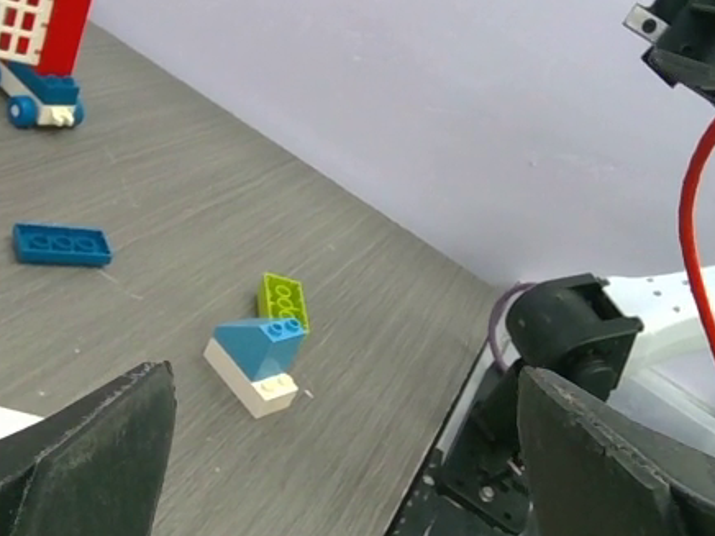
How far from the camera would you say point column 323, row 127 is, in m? It's 0.868m away.
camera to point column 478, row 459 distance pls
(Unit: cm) It's 53.2cm away.
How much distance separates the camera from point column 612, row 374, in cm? That's 48.6cm.
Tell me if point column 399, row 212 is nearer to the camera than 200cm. Yes
